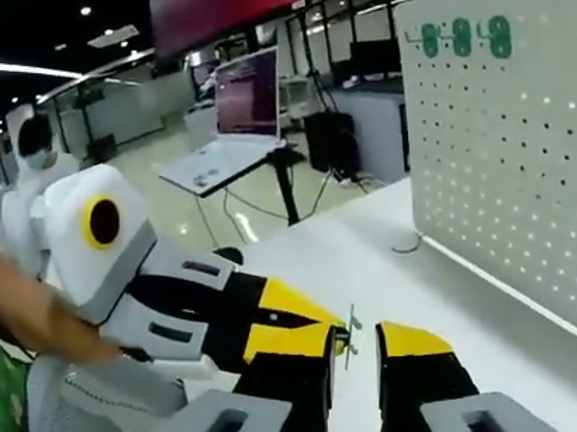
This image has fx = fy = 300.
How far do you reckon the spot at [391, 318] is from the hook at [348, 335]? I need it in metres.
0.240
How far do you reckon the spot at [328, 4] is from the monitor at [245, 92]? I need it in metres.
5.111
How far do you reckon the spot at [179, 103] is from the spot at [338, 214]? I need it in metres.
5.667
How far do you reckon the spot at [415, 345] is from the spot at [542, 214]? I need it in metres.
0.265
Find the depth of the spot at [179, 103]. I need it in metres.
5.309
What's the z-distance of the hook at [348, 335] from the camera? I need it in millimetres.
139
